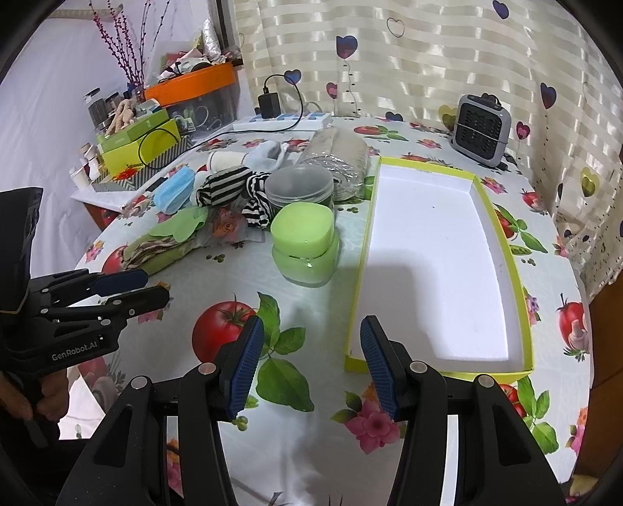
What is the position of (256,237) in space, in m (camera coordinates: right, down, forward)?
(-0.059, -0.027, 0.261)

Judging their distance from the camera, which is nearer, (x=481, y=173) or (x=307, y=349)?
(x=307, y=349)

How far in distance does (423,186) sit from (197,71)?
2.028 feet

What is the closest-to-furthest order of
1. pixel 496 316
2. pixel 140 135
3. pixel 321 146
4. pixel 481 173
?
pixel 496 316 < pixel 321 146 < pixel 481 173 < pixel 140 135

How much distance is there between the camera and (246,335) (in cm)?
9.7

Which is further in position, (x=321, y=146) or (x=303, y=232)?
(x=321, y=146)

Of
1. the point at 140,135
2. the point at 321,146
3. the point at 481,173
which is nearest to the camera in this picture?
the point at 321,146

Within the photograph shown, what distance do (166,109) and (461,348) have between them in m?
0.864

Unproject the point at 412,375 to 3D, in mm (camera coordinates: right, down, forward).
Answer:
(35, 39, 70)

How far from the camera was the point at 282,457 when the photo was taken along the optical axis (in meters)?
0.125

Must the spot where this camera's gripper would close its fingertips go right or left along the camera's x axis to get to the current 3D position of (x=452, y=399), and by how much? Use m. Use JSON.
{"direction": "right", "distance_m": 0.048}

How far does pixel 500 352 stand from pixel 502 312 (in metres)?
0.043

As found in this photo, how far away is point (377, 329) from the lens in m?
0.100

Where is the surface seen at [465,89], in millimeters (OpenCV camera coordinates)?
(368, -406, 362)

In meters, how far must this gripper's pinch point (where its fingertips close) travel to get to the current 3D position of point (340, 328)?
0.067

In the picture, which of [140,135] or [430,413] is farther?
[140,135]

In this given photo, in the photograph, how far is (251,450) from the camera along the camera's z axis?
0.421 feet

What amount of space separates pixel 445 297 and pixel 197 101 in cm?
75.8

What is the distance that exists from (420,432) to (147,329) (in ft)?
0.829

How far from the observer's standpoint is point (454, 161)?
369 mm

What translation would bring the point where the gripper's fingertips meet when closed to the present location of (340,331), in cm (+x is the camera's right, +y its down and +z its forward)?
(2.4, 2.0, 5.8)

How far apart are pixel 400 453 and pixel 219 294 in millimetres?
211

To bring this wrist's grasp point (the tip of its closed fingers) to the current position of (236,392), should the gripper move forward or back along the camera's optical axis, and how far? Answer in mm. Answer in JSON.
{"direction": "back", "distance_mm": 58}

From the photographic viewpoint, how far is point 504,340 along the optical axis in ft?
0.501

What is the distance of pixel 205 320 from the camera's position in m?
0.205

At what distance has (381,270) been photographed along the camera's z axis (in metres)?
0.221

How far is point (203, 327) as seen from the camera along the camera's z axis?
7.88 inches
